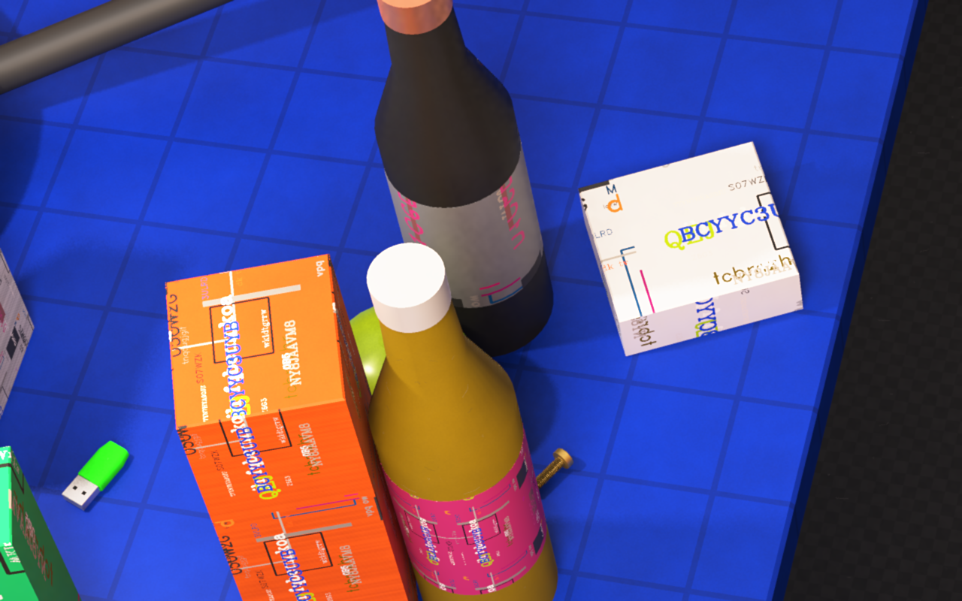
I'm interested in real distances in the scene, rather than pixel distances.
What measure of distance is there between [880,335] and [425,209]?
4.016 feet

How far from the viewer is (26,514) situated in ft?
4.606

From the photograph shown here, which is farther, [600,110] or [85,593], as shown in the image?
[600,110]

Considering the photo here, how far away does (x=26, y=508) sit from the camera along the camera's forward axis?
55.34 inches

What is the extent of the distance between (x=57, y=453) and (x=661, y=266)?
28.6 centimetres

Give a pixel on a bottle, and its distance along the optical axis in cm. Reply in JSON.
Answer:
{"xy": [453, 445], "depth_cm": 141.1}

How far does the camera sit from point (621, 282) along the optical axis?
1.592m

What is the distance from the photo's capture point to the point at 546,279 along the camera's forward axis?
5.268 ft

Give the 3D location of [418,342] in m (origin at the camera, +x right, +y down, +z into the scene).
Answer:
(-0.024, 0.016, 1.371)

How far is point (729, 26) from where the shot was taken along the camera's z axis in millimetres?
1704

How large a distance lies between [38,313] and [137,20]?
0.482 ft

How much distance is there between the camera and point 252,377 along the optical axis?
1.379 metres

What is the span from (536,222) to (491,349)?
0.222 ft

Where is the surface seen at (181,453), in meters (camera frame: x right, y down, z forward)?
(-0.135, 0.069, 1.608)

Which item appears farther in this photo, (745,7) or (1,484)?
(745,7)

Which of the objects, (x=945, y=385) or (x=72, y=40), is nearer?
(x=72, y=40)

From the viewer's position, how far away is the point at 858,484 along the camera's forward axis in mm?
2631

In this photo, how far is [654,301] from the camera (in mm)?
1584
